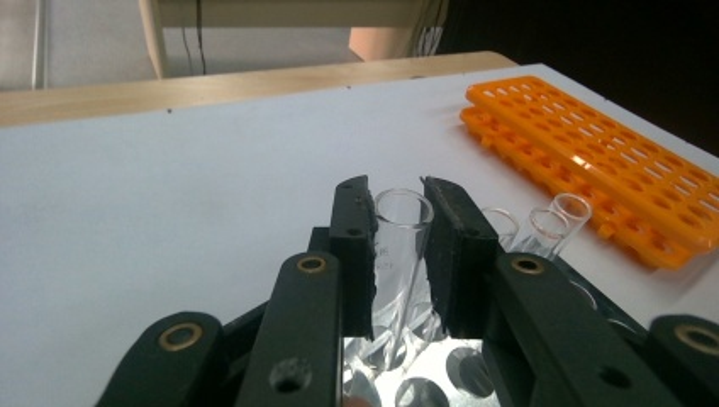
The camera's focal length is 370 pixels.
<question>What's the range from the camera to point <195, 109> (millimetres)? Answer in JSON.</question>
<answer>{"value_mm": 356}</answer>
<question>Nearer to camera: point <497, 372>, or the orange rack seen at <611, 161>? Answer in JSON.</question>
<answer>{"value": "point <497, 372>"}</answer>
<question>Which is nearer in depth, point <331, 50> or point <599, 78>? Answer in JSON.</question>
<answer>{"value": "point <599, 78>"}</answer>
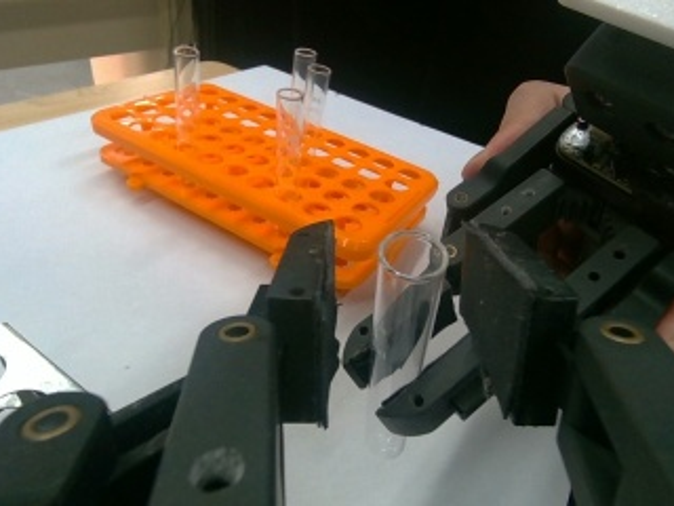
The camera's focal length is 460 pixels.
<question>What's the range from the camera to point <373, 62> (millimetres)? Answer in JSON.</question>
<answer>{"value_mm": 1203}</answer>
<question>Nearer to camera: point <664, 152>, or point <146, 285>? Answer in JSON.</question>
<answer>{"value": "point <664, 152>"}</answer>
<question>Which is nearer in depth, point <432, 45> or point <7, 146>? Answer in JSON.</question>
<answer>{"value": "point <7, 146>"}</answer>
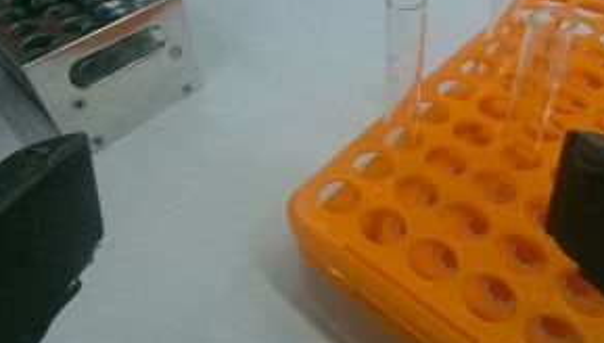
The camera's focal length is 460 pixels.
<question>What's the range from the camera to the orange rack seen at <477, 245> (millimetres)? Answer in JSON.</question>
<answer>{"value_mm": 171}</answer>
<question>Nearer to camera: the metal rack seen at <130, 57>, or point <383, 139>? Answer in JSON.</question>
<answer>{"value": "point <383, 139>"}</answer>
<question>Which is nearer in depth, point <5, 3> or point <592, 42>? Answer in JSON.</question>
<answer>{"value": "point <592, 42>"}</answer>
